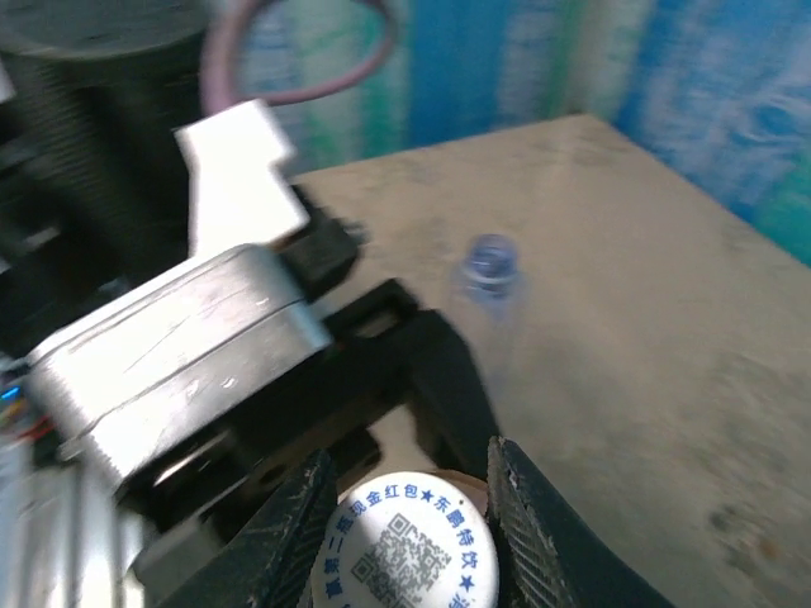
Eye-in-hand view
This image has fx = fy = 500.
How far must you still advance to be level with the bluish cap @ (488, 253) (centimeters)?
23 cm
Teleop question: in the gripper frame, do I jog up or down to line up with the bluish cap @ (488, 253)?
down
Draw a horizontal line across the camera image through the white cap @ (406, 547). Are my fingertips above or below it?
above
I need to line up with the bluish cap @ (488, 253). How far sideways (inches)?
2 in to the right
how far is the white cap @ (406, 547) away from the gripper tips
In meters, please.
0.03 m
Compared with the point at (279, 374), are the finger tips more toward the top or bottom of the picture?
bottom
